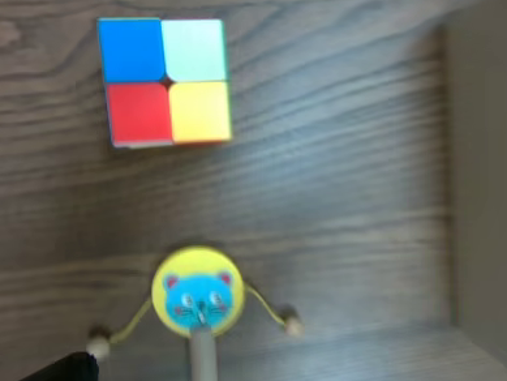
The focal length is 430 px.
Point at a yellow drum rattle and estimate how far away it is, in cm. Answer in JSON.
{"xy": [198, 287], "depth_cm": 23.2}
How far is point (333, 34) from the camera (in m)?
0.230
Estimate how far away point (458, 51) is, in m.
0.228
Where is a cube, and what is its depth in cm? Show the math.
Location: (164, 59)
Edges: (160, 20), (169, 143)
Size in pixels = √((169 - 160)² + (143 - 20)²) = 123 px
Physical size ≈ 4.9 cm
Distance from the camera = focal length · physical size / size in pixels = 430 · 4.9 / 123 = 17.1 cm
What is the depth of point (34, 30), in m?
0.206
